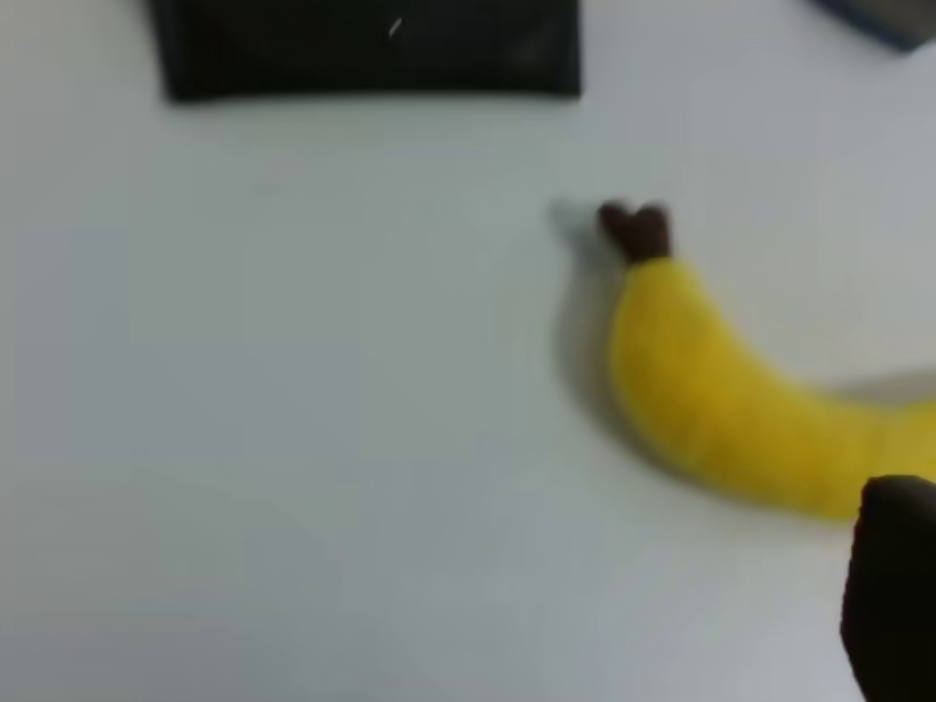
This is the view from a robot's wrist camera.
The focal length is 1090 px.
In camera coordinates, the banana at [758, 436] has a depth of three hundred eighty-three millimetres.
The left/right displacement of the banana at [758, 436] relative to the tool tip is one hundred thirty-six millimetres to the right.
